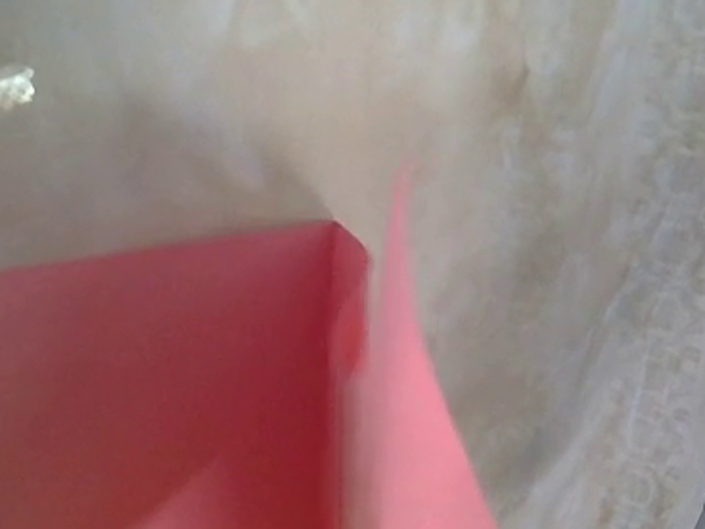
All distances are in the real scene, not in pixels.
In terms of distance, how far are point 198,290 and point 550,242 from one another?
123 millimetres

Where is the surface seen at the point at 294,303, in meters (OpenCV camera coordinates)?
(-0.009, 0.006, 0.114)

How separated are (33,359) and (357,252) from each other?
0.190ft

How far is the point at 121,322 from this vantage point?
0.089 m

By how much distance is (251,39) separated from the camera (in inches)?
3.90

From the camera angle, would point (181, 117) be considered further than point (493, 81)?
No

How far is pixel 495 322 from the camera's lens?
0.583 ft

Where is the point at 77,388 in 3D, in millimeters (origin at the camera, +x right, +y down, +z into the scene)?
(-31, 14, 85)

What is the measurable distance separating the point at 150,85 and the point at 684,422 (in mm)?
406

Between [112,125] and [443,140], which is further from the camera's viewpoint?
[443,140]

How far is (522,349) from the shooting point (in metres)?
0.195

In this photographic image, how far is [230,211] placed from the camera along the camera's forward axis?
101mm

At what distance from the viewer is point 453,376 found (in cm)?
16.5

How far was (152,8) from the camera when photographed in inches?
3.37

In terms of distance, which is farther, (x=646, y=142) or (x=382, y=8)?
(x=646, y=142)

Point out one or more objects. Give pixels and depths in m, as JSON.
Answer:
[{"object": "paper plane", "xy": [46, 476], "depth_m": 0.083}]

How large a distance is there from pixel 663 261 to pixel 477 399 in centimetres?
16.1

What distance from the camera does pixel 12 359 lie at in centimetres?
7.8
